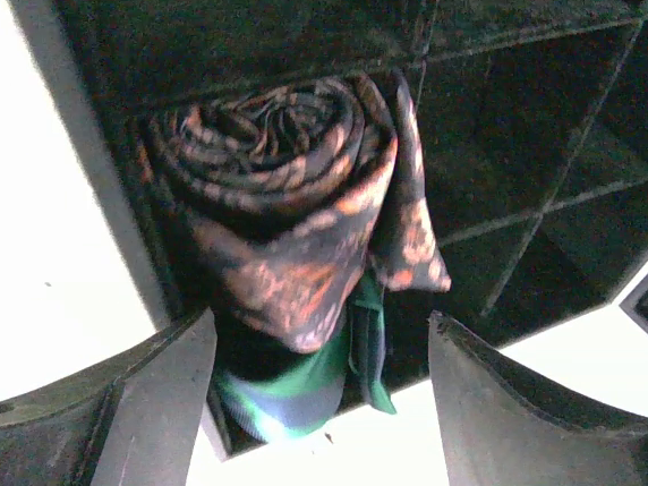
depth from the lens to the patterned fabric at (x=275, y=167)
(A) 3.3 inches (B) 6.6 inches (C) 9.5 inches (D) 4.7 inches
D
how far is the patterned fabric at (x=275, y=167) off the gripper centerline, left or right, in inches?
0.3 inches to the left
